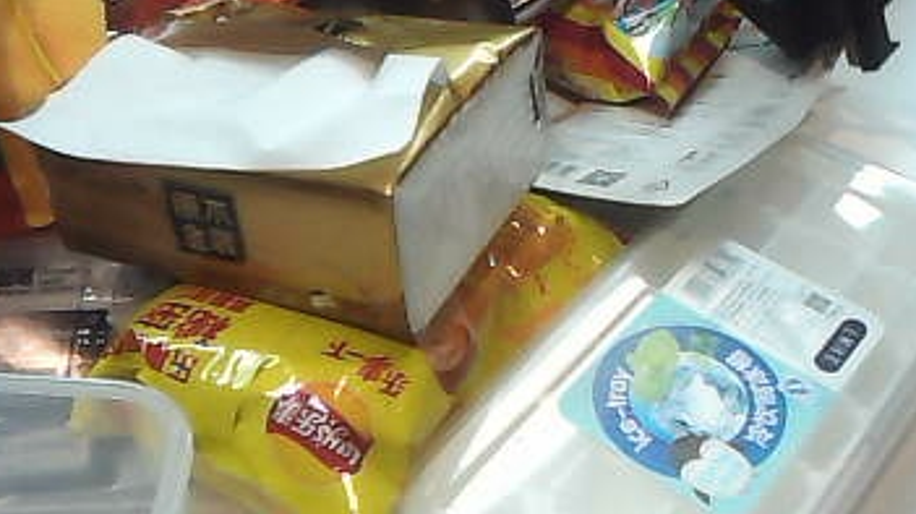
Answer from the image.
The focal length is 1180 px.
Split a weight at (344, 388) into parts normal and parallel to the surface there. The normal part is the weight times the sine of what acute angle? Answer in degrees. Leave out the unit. 82
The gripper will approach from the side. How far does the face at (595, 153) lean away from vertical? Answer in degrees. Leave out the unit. 65
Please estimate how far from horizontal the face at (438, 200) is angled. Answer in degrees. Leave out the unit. 80
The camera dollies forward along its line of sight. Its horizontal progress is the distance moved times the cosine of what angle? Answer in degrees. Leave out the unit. 48
